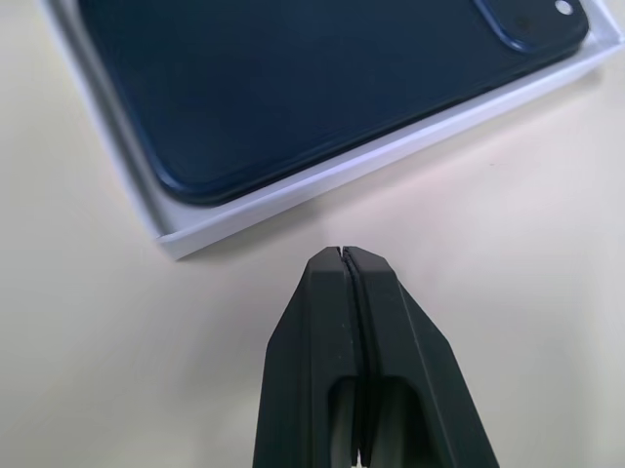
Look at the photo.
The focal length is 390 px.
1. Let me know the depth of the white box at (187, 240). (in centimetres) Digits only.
10.4
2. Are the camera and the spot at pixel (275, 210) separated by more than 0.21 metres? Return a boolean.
False
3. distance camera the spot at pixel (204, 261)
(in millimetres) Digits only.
110
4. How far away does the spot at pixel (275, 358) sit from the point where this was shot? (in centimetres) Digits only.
6.4
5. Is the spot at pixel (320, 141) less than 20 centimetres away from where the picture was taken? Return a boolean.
True
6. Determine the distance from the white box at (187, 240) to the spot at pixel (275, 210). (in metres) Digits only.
0.027
